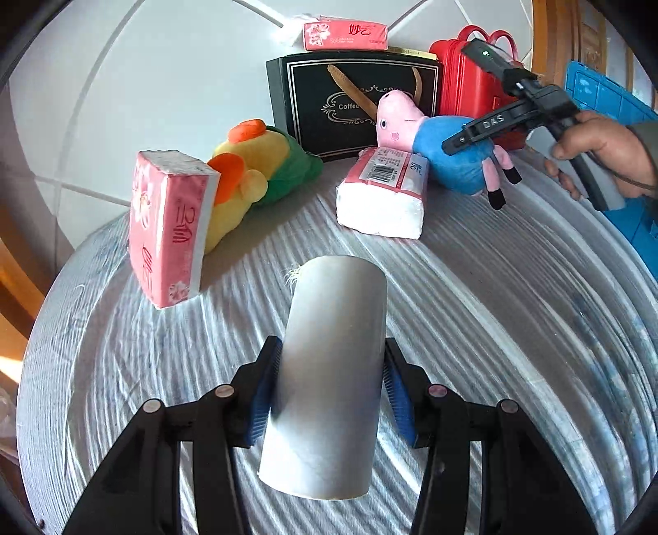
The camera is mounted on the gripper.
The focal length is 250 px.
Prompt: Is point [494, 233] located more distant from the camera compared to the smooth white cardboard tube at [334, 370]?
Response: Yes.

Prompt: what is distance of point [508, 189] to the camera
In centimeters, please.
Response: Around 31.1 cm.

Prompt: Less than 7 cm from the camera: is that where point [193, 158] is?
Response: No.

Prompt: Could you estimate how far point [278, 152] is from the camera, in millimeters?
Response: Around 238 mm.

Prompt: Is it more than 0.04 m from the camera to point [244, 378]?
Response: Yes.

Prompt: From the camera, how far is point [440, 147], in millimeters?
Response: Around 249 mm.

